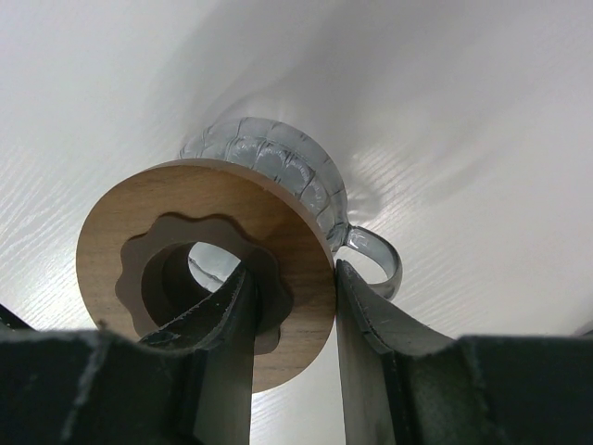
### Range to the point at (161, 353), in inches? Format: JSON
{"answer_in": 2.0}

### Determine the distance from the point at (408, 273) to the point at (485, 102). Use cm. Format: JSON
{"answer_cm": 11.5}

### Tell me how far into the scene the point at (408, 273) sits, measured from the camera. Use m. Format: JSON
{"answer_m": 0.247}

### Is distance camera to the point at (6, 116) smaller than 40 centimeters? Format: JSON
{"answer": true}

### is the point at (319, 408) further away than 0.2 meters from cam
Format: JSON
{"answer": true}

